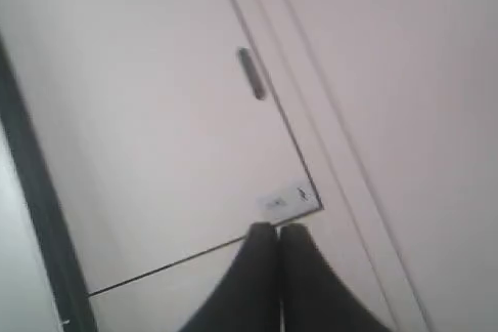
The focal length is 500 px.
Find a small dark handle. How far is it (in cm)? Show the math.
Position in the image: (249, 73)
Edges: (240, 47), (262, 100)
Size in the image = √((262 − 240)² + (100 − 47)²) = 57 px
True size ≈ 15.4 cm
Depth = focal length × true size / size in the image = 500 × 15.4 / 57 = 135.1 cm
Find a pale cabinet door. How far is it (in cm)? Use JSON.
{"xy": [149, 104], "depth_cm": 138.6}
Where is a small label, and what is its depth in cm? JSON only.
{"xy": [282, 201], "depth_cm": 126.6}
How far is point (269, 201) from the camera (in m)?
1.274
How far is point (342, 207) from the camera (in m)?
1.228
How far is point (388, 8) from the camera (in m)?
1.258
